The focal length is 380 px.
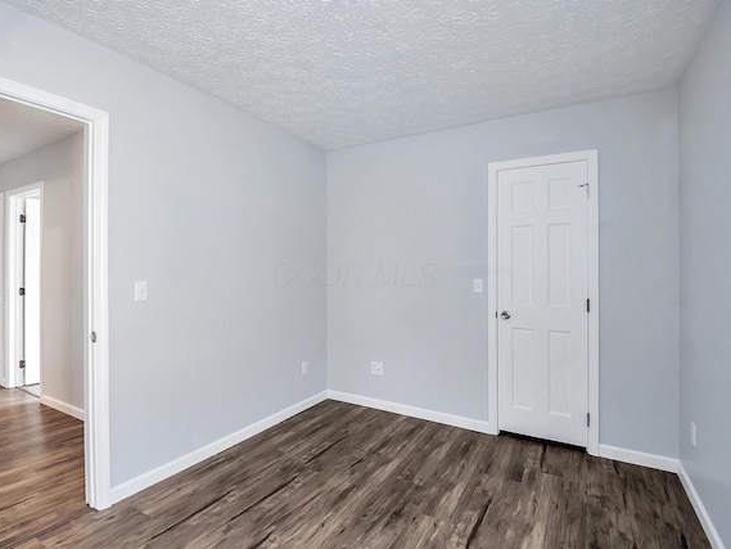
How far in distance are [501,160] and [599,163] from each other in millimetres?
687

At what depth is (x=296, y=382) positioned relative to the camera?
3.58 meters

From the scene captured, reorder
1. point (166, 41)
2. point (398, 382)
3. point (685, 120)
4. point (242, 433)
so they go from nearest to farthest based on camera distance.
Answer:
1. point (166, 41)
2. point (685, 120)
3. point (242, 433)
4. point (398, 382)

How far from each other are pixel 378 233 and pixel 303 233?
73 centimetres

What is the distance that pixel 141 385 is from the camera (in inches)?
90.0

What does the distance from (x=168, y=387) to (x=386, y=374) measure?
6.42 ft

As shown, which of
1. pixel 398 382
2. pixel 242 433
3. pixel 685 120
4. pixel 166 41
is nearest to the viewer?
pixel 166 41

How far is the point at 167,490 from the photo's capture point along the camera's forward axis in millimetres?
2279

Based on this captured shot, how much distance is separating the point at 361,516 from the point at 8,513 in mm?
1950

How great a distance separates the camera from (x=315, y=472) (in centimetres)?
252

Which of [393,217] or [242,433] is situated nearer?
[242,433]

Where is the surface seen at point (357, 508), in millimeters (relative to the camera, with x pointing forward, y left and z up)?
(2160, 47, -1342)

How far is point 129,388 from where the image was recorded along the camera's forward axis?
2.22 metres

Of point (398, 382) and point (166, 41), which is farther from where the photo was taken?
point (398, 382)

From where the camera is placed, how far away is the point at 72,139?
3.37 meters

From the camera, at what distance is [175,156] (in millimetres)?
2478

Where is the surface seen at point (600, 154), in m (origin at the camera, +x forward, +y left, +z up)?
(2.80, -1.71, 0.87)

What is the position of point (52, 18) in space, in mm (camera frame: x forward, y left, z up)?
(1822, 1558, 1269)

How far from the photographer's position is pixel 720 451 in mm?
1827

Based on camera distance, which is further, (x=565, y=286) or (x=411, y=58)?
(x=565, y=286)

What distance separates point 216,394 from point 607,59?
3370mm

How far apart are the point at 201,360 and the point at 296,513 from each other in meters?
1.22

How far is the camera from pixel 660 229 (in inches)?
104
